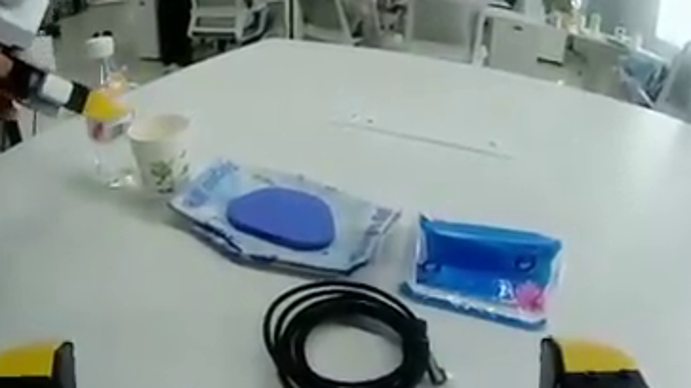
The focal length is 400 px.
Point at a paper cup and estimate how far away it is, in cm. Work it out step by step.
Location: (157, 135)
Endpoints: (158, 116), (158, 193)
Span in pixels = 193 - 116 = 77 px
True span ≈ 8.6 cm
Depth = focal length * true span / span in pixels = 400 * 8.6 / 77 = 44.7 cm
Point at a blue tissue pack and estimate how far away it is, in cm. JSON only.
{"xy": [492, 272], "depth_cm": 31.5}
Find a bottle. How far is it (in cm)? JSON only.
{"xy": [105, 115], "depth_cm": 38.1}
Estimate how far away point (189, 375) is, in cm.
24.1
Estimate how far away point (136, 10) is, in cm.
424.5
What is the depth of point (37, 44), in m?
1.713
